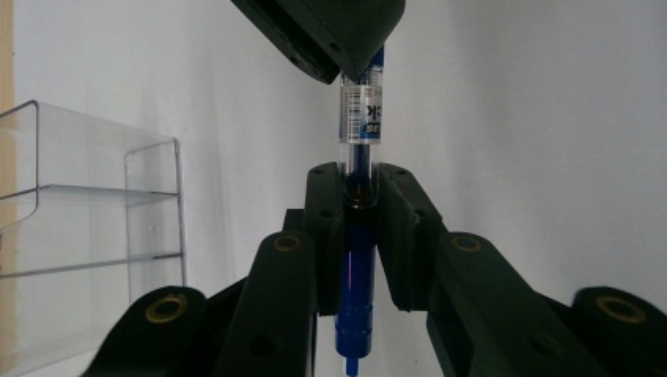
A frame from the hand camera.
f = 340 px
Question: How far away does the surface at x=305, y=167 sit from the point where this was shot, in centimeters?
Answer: about 20.1cm

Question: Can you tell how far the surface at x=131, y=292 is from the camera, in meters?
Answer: about 0.196m

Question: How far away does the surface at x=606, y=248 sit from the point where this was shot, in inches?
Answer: about 5.6in

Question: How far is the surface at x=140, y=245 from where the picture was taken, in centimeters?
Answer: about 20.5cm

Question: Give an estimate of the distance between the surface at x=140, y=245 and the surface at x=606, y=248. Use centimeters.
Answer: about 24.0cm

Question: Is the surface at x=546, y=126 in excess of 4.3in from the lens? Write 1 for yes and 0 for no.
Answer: 1

